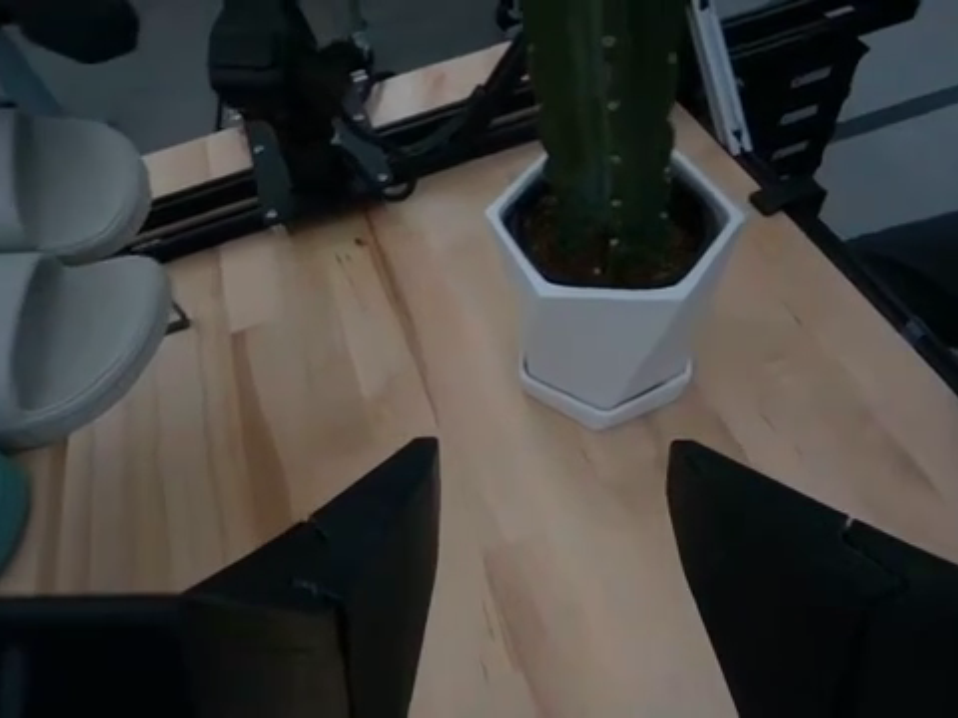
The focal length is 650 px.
Question: How far are the fingers' ends from the resting grey slide located at x=4, y=340, in centimeters? Answer in JSON.
Answer: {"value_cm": 30.7}

